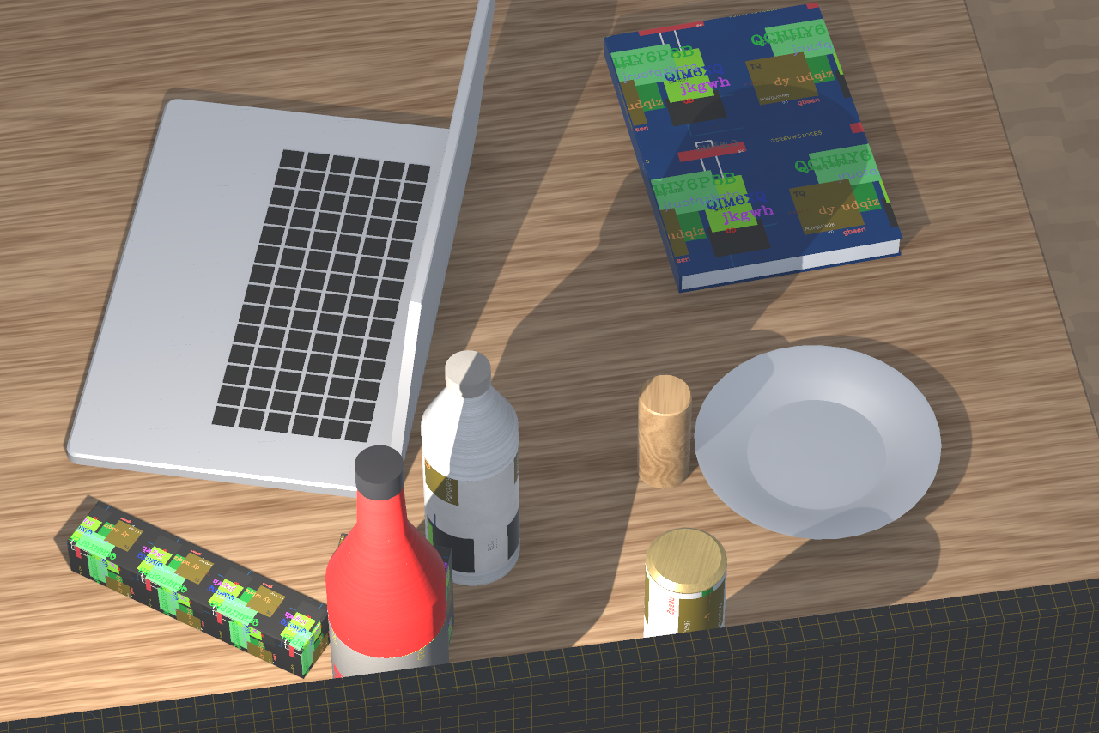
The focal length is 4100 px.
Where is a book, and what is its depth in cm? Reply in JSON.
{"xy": [750, 148], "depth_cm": 304.3}
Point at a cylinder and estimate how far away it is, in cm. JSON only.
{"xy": [664, 431], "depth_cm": 281.5}
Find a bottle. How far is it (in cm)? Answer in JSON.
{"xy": [385, 580], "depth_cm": 255.0}
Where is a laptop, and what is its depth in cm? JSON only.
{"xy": [277, 292], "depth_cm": 296.4}
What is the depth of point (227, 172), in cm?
303.9
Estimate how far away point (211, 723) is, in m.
2.28
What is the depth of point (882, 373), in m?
2.91
